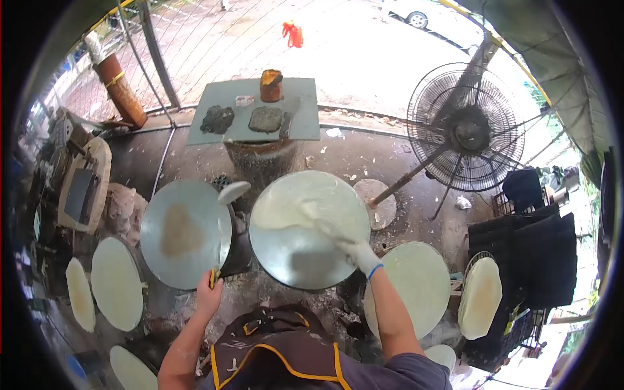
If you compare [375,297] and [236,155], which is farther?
[236,155]

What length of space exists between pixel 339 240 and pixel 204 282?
384 millimetres

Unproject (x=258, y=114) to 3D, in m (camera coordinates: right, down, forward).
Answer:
(-0.191, -0.290, 0.631)

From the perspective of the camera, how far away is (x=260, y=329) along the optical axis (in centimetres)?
41.3

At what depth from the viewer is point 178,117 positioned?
1.729m

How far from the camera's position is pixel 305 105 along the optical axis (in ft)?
2.282

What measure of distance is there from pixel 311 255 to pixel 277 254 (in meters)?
0.104

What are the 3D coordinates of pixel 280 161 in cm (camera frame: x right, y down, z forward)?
(-12.9, -14.3, 76.5)

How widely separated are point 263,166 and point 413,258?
0.658 meters

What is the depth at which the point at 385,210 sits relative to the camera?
1.581 metres

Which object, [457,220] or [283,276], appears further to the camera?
[457,220]

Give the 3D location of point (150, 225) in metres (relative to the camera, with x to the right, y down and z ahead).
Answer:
(-0.599, 0.100, 0.545)

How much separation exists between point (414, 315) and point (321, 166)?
1315 mm

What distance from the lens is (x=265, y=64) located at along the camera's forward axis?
156.9 centimetres

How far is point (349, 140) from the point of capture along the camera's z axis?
1782mm

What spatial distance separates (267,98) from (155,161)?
1.623 m

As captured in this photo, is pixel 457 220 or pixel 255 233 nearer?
pixel 255 233

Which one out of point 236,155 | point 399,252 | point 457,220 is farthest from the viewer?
point 457,220

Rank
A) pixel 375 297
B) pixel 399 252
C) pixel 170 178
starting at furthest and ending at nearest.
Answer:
pixel 170 178 → pixel 399 252 → pixel 375 297

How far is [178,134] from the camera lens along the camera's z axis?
5.231 feet

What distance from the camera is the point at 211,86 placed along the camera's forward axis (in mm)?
677

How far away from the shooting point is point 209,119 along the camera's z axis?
0.569 metres

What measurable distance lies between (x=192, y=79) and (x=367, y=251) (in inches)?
95.89
